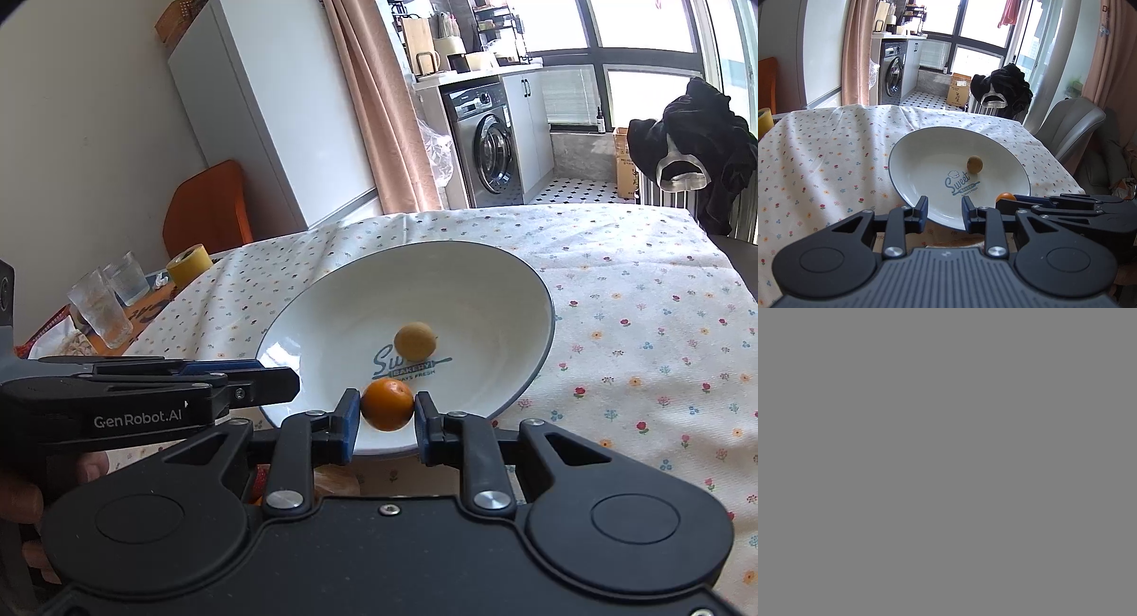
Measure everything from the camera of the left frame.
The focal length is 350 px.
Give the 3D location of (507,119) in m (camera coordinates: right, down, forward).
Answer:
(0.678, -1.114, 1.727)

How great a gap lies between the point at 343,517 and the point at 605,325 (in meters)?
0.232

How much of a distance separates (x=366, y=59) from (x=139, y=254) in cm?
110.7

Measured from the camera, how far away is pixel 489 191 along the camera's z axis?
171.6 centimetres

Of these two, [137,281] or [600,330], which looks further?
[137,281]

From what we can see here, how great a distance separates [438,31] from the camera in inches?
72.77

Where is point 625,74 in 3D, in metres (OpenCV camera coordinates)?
(1.646, -1.661, 1.607)

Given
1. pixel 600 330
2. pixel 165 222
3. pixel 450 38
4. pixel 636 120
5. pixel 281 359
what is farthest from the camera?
pixel 450 38

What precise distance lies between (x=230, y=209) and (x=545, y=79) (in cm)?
243.9

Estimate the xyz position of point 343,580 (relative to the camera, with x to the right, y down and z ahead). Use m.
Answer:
(-0.006, 0.037, 0.038)

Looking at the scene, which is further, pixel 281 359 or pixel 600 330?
pixel 281 359

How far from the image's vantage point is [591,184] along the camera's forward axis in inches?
83.09

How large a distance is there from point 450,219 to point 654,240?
248 millimetres

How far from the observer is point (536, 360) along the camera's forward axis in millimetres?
171

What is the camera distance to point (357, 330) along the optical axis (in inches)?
11.29

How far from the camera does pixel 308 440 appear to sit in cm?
8.0

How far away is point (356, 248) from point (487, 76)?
1.698 metres

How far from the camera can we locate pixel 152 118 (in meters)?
0.992

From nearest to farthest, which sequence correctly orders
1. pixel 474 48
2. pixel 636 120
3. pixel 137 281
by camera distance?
pixel 137 281 → pixel 636 120 → pixel 474 48

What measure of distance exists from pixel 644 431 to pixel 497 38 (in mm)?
2848

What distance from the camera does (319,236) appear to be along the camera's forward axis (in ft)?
1.710

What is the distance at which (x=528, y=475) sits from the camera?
0.244ft
